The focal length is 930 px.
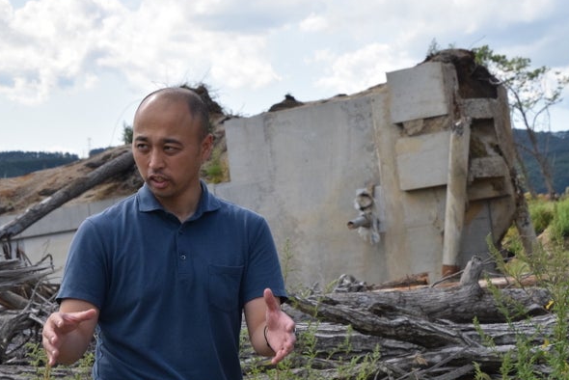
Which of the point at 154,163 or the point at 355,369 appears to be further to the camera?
the point at 355,369

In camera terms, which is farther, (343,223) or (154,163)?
(343,223)

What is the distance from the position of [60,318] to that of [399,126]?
9.95m

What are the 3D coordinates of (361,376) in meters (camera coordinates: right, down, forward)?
(0.36, 0.88, 4.41)

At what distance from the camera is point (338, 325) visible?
18.4 feet

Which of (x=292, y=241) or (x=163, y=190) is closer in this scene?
(x=163, y=190)

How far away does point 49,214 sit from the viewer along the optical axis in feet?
46.8

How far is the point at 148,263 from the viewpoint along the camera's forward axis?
2.71 meters

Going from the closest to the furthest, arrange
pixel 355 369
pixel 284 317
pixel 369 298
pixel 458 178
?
pixel 284 317 < pixel 355 369 < pixel 369 298 < pixel 458 178

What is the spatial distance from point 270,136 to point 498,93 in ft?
10.6

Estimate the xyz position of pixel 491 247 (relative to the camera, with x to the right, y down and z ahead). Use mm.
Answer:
(1010, 280, 4560)

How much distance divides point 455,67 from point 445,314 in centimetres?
683

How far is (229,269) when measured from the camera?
278cm

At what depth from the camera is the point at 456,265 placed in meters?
11.4

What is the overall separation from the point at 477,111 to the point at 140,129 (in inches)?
389

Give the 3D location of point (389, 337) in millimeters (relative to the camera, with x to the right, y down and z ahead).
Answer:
(610, 858, 5434)

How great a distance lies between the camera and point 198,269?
2.73m

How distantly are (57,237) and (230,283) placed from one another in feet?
39.2

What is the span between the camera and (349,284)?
27.9ft

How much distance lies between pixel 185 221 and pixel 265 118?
33.7 feet

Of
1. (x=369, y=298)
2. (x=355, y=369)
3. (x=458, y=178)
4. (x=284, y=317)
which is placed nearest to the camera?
(x=284, y=317)

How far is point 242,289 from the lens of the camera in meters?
2.85

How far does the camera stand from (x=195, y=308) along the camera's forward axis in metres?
2.72
